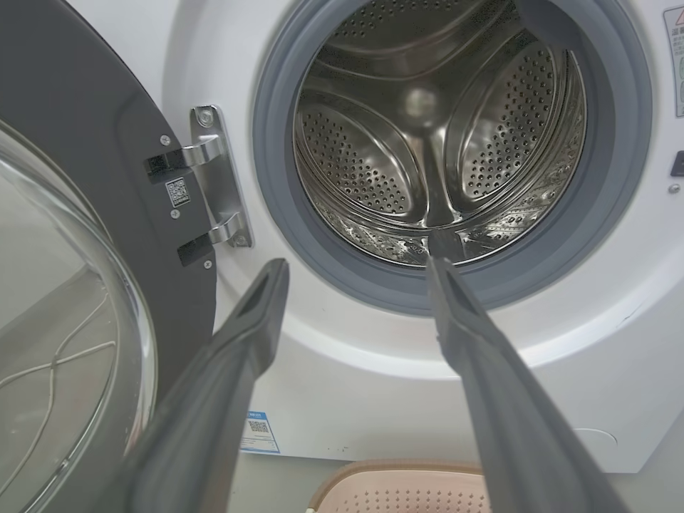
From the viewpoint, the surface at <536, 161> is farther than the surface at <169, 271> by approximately 35.9 centimeters.
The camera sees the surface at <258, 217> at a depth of 36.4 centimeters.
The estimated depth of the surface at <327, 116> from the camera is 66.3 centimeters.
